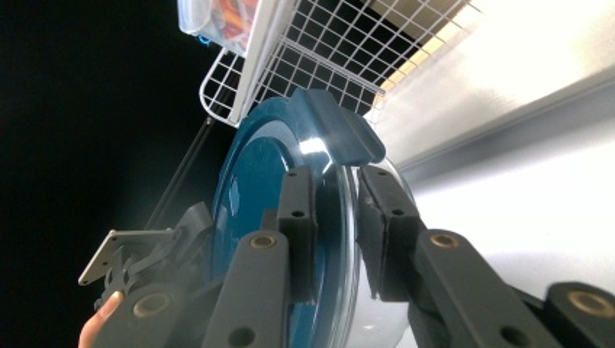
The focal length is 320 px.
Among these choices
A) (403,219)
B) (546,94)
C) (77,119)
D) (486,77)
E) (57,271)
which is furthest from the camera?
(77,119)

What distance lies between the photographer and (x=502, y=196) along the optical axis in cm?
21.1

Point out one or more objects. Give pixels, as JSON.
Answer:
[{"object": "blue-lidded container", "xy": [261, 209]}]

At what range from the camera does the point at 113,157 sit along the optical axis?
1201mm

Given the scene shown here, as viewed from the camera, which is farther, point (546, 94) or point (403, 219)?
point (546, 94)

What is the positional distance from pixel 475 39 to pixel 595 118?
0.160 metres

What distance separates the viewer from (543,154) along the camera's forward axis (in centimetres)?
19.6

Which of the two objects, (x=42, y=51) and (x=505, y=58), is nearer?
(x=505, y=58)

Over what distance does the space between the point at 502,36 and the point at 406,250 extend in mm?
269

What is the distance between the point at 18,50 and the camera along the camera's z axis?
1.195 metres

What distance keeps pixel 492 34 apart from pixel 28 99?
1514 millimetres

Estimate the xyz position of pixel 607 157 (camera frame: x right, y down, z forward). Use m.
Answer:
(0.154, -0.008, 0.161)

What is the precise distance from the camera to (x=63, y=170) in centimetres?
114.0

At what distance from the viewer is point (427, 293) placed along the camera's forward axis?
6.7cm

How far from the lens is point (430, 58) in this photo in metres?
0.379

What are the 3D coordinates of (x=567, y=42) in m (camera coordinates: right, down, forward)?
(0.166, -0.083, 0.199)

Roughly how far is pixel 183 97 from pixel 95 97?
33.3 centimetres

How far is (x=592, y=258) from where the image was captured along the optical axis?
149mm
